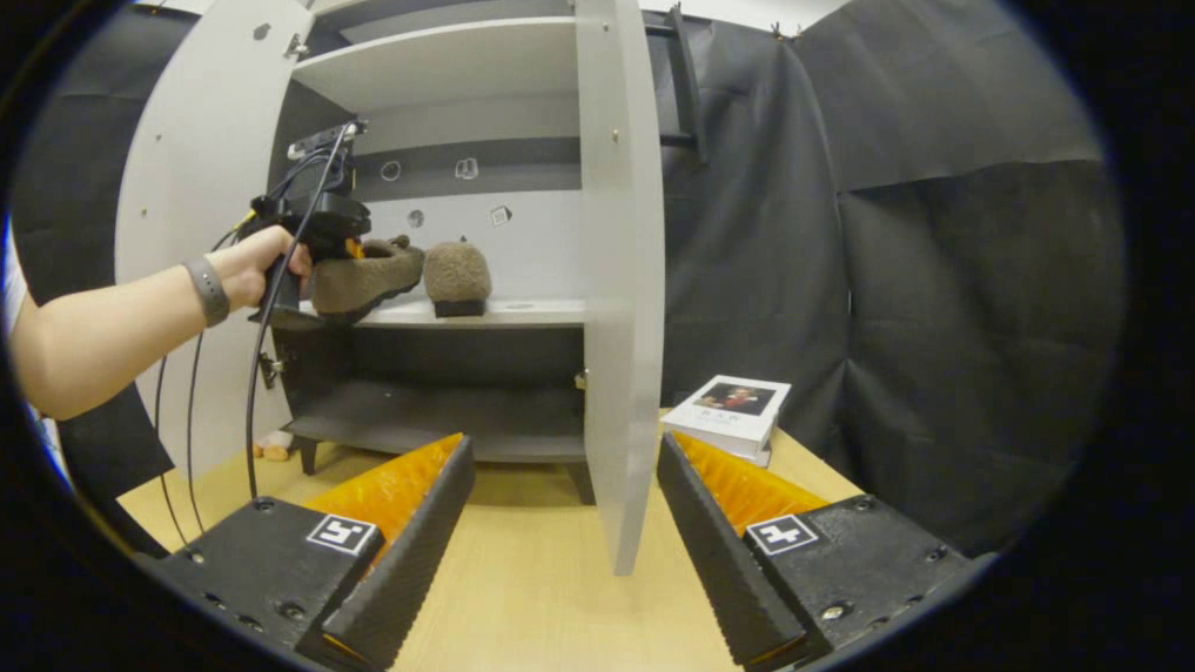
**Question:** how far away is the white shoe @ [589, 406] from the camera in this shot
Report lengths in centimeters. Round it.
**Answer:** not in frame

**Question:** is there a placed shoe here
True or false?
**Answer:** true

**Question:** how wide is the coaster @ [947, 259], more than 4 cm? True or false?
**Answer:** coaster not visible

